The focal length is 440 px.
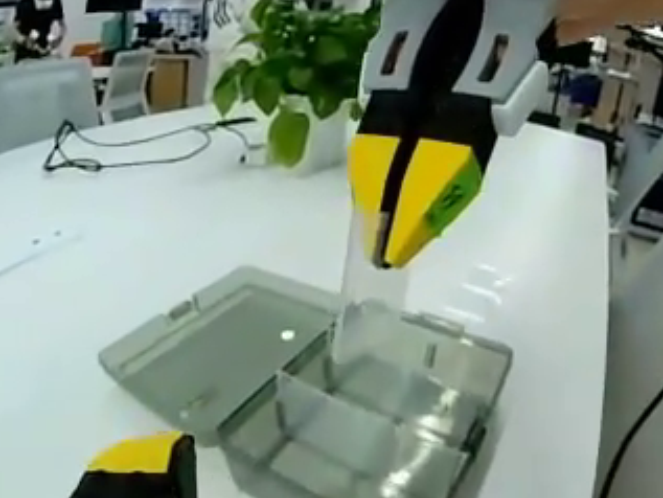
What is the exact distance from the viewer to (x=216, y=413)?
0.24m

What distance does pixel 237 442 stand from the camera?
21.7 centimetres

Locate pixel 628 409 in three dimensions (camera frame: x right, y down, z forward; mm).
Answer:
(210, 121, 252)

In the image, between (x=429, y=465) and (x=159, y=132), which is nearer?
(x=429, y=465)

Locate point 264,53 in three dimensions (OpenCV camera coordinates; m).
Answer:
(-0.126, -0.323, 0.687)

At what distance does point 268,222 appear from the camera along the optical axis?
21.63 inches

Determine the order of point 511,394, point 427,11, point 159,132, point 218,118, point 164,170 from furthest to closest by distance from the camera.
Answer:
point 218,118
point 159,132
point 164,170
point 511,394
point 427,11

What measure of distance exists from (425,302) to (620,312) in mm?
209

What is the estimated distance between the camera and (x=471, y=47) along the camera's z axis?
17.2 cm

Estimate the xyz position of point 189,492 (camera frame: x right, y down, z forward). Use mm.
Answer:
(-39, 59, 94)

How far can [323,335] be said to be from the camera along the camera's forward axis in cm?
28.5

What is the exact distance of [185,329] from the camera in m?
0.31

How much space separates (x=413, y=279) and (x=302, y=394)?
0.777ft

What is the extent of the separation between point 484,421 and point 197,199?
499 mm

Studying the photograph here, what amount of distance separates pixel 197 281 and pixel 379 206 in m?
0.30

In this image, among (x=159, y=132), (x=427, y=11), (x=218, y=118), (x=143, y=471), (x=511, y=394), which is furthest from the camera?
(x=218, y=118)

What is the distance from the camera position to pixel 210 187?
2.134ft

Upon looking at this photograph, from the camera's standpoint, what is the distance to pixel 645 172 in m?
1.18

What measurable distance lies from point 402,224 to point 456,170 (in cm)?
2.6

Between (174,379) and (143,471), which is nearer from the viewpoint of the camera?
(143,471)

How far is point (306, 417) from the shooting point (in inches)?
9.66

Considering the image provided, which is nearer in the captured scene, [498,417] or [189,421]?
[189,421]

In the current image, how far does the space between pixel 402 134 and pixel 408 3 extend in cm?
7.3
